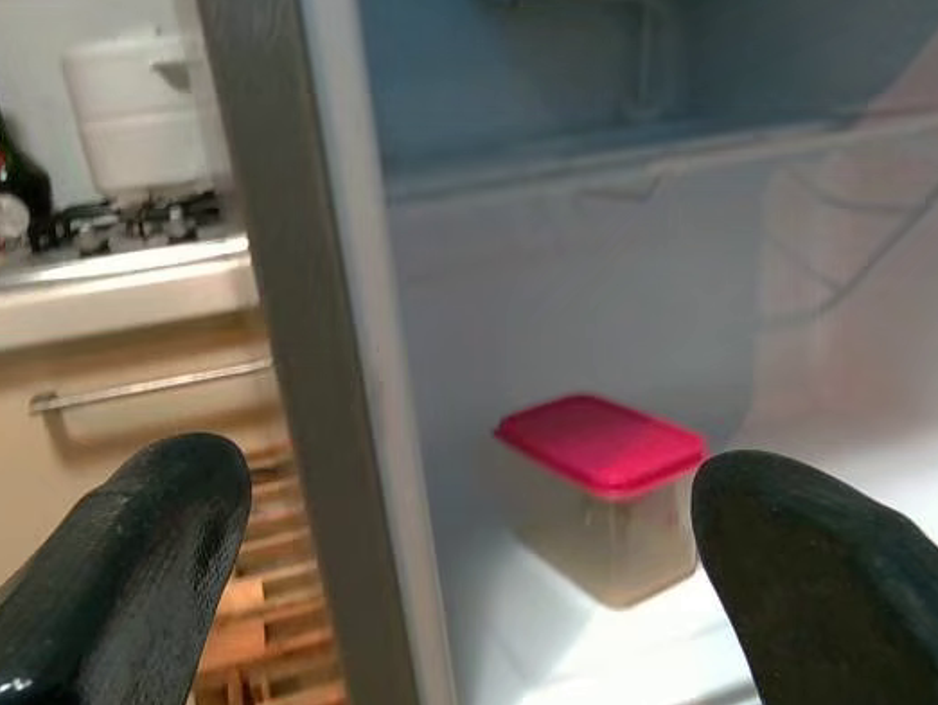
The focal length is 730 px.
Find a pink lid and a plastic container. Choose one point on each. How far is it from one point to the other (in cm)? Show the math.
Pink lid: pixel (610, 446), depth ≈ 33.4 cm
Plastic container: pixel (593, 477), depth ≈ 31.5 cm
Difference across the image ≈ 1.7 cm
Depth difference = 33.4 - 31.5 = 1.9 cm
Total distance = √(difference across the image² + depth difference²) = √(1.7² + 1.9²) = 2.5 cm
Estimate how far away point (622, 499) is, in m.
0.310
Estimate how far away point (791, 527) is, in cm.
7.8
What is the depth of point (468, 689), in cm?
30.4
